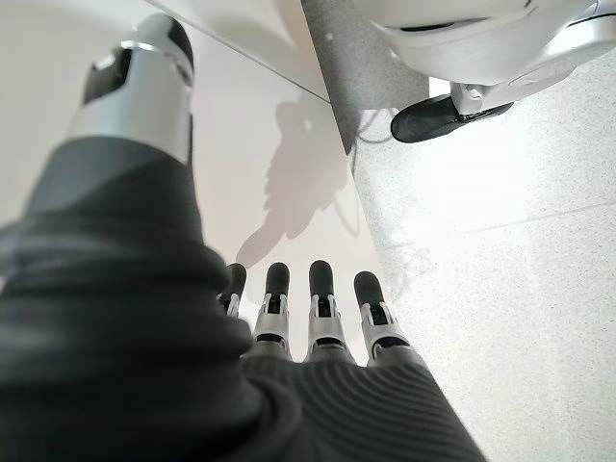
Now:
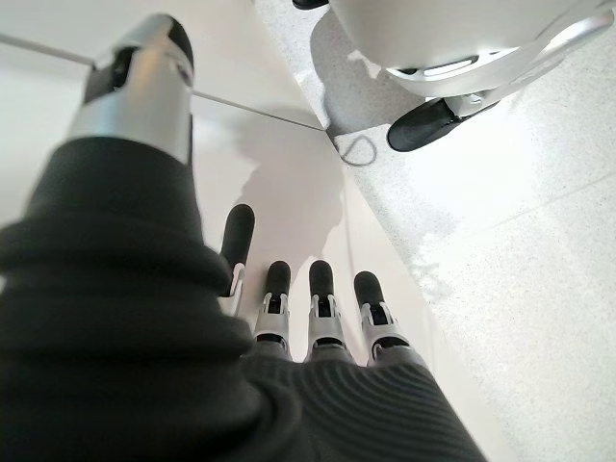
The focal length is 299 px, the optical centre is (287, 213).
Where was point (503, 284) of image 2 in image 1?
[463, 288]
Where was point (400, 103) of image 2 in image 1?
[412, 92]
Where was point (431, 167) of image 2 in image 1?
[426, 164]
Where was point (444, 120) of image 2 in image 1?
[448, 118]
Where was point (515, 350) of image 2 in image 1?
[457, 350]
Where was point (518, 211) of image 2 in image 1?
[495, 223]
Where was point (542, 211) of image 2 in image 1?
[517, 227]
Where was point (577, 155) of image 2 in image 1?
[565, 181]
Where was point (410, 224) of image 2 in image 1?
[392, 215]
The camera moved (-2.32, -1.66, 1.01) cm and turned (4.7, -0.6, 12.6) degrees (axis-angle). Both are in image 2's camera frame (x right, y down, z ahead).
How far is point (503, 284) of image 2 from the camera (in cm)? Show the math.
Same point in image 1: (463, 288)
Lens distortion: too large to triangulate
Depth ≈ 55.4 cm
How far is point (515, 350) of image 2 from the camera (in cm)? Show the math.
Same point in image 1: (457, 350)
Lens distortion: too large to triangulate
Depth ≈ 56.5 cm
